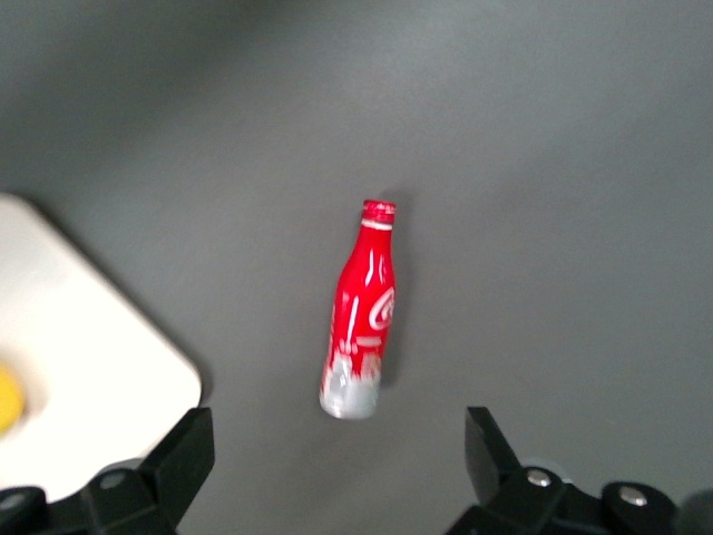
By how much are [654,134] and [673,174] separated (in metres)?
0.04

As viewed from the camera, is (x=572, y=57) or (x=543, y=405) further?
(x=543, y=405)

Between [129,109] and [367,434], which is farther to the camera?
[367,434]

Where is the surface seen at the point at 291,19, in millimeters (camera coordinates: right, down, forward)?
(-58, -206, 353)

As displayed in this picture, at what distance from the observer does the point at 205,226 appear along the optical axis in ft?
1.25

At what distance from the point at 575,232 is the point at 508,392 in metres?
0.16

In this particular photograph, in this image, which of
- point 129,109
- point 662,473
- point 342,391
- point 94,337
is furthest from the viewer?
point 662,473

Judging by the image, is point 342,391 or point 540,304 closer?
point 342,391

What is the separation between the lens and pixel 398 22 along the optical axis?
35.5cm

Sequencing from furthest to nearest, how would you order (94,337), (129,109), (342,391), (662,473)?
(662,473) > (94,337) > (129,109) > (342,391)

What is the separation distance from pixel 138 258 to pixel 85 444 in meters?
0.20

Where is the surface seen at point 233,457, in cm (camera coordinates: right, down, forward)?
(-12.6, 18.7, 42.1)

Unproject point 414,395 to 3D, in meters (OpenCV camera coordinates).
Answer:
(0.051, 0.122, 0.412)

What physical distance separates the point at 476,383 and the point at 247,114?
32.2 centimetres

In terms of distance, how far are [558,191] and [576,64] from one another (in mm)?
107

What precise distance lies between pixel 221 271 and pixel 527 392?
0.31 meters

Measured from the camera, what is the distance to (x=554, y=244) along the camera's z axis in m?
0.39

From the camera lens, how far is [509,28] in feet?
1.17

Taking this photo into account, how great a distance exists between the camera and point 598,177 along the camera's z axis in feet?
1.24

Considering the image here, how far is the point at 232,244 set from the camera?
38.5cm

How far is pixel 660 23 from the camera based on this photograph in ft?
1.17

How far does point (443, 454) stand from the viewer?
42.3 cm

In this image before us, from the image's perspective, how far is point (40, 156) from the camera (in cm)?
36.9
